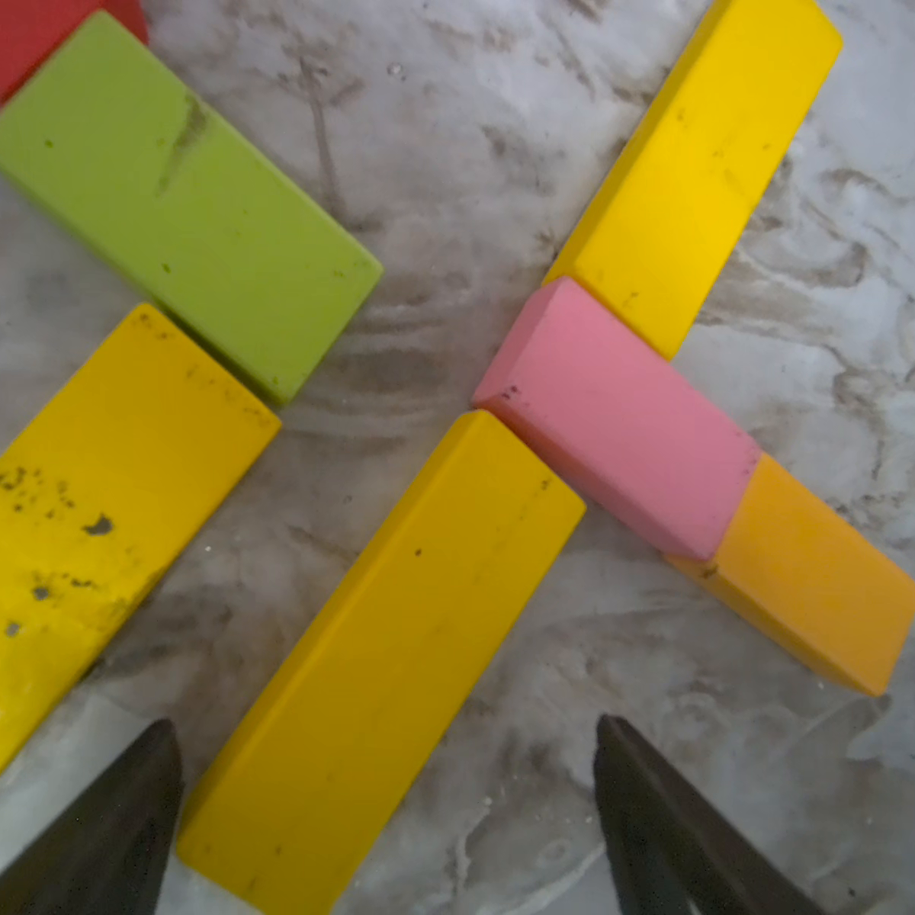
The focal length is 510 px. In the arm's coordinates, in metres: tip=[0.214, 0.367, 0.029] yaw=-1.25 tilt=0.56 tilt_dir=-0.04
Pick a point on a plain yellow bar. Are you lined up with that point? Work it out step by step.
Plain yellow bar: at (381, 659)
Going straight down, the gripper lands at: (394, 747)
Offset right in the picture ≈ -0.002 m
Offset up in the picture ≈ 0.015 m
Picture right, in the arm's axes = (cos(yaw), sin(yaw)) = (cos(-1.25), sin(-1.25)) = (0.315, -0.949)
Picture up, in the arm's axes = (-sin(yaw), cos(yaw)) = (0.949, 0.315)
Move = offset right × picture right + offset up × picture up = -0.002 × (0.315, -0.949) + 0.015 × (0.949, 0.315) = (0.014, 0.007) m
Goal = tip + move = (0.214, 0.367) + (0.014, 0.007) = (0.228, 0.374) m
Length of the move = √(0.014² + 0.007²) = 0.016 m
Lined up (within 0.02 m)? 0.016 < 0.02, so yes
